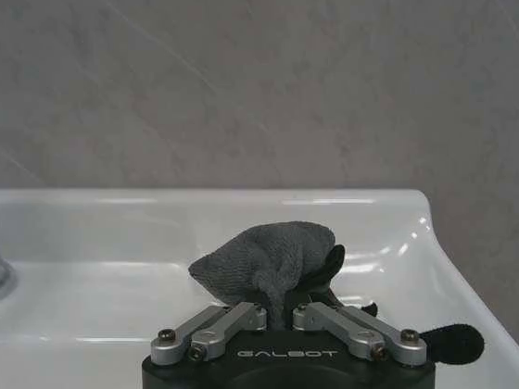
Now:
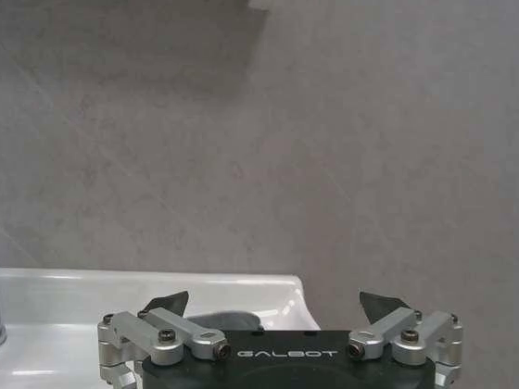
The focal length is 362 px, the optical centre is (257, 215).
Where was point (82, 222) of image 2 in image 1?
[88, 119]
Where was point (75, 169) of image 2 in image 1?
[59, 31]
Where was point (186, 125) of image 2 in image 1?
out of view
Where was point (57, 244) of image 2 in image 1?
[62, 154]
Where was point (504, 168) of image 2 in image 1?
out of view
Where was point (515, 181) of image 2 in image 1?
out of view
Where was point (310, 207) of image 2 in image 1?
[452, 76]
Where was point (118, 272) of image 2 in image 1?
[150, 191]
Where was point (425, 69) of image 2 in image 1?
out of view
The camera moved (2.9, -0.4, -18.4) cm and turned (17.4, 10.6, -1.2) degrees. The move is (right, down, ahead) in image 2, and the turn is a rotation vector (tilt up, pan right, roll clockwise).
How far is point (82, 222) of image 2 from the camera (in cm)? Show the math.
Same point in image 1: (88, 119)
Lens distortion: small
Without the rotation = (88, 119) rotated by (-17.4, -10.6, 1.2) degrees = (7, 223)
Disparity in x = 7 - 82 = -75 px
Pixels from centre = 7 - 257 = -250 px
Depth = (focal length * move right - pixels from centre * move ahead) / disparity = (362 * 2.9 - (-250) * (-18.4)) / (-75) = (1049.8 - 4600) / (-75) = -3550.2 / (-75) = 47.3 cm
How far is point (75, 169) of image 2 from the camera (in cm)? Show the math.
Same point in image 1: (59, 31)
Lens distortion: small
Without the rotation = (59, 31) rotated by (-17.4, -10.6, 1.2) degrees = (-8, 136)
Disparity in x = -8 - 75 = -83 px
Pixels from centre = -8 - 257 = -265 px
Depth = (focal length * move right - pixels from centre * move ahead) / disparity = (362 * 2.9 - (-265) * (-18.4)) / (-83) = (1049.8 - 4876) / (-83) = -3826.2 / (-83) = 46.1 cm
